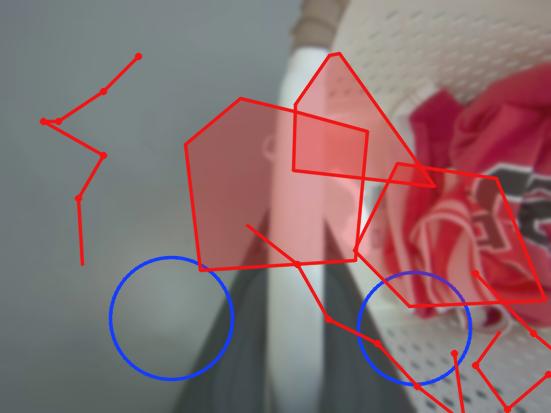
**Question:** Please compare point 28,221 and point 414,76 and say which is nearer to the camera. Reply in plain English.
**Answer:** Point 414,76 is nearer the lens.

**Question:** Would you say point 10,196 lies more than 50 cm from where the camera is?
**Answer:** No.

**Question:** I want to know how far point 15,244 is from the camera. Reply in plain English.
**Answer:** It's 22.9 cm away.

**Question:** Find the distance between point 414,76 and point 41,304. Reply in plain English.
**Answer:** Around 33.7 cm.

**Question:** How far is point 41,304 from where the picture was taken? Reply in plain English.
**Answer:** 23.3 cm, roughly.

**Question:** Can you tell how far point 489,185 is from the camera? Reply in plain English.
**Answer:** Looks like 15.1 cm.

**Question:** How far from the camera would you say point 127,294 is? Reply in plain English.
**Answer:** The depth is 24.1 cm.

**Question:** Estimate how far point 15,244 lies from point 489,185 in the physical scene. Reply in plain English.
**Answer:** 34.5 cm

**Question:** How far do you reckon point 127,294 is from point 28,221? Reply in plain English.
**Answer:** 10.1 cm

